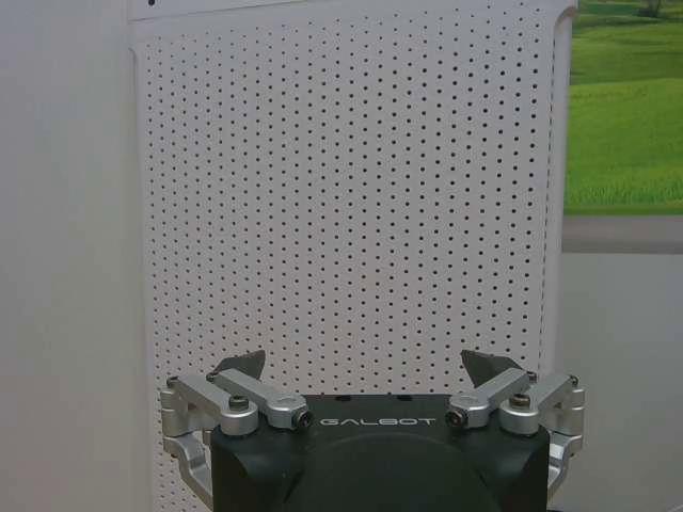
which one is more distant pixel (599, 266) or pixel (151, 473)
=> pixel (599, 266)
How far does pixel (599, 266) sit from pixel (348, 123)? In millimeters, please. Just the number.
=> 748
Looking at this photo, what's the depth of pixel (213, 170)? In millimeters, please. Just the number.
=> 544
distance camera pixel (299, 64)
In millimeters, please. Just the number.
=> 508
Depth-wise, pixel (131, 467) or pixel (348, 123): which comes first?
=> pixel (348, 123)
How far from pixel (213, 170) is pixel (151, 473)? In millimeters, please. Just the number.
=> 452
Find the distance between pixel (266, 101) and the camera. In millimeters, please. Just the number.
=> 521
